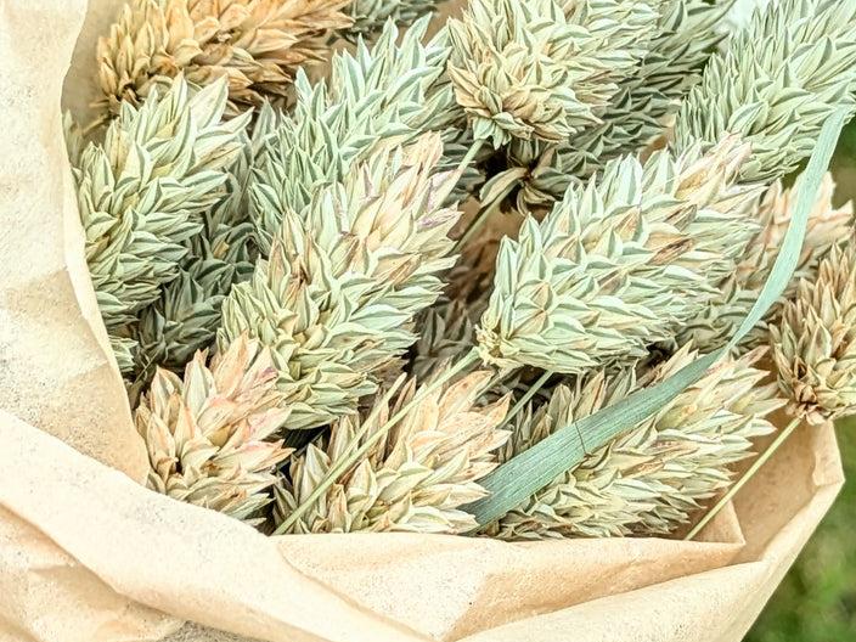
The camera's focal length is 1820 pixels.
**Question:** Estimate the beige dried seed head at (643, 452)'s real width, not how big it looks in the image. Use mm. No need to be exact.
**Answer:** approx. 21 millimetres

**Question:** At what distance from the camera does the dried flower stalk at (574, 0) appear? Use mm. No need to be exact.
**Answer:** approx. 206 millimetres

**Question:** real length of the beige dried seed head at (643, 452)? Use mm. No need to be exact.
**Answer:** approx. 38 millimetres

